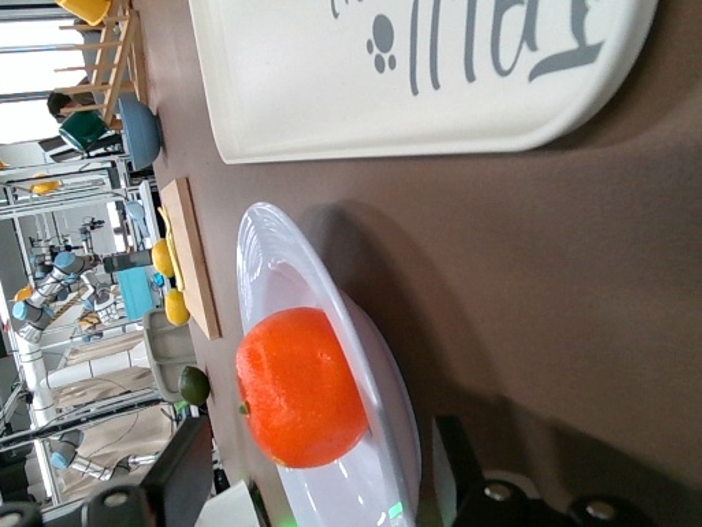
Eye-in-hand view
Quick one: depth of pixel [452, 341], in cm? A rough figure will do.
18 centimetres
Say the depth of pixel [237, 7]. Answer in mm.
322 millimetres
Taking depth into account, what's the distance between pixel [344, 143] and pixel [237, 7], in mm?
162 millimetres
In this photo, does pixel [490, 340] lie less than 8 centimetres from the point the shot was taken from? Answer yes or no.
no
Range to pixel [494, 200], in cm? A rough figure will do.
15 centimetres
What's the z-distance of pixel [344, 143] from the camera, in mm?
222 millimetres
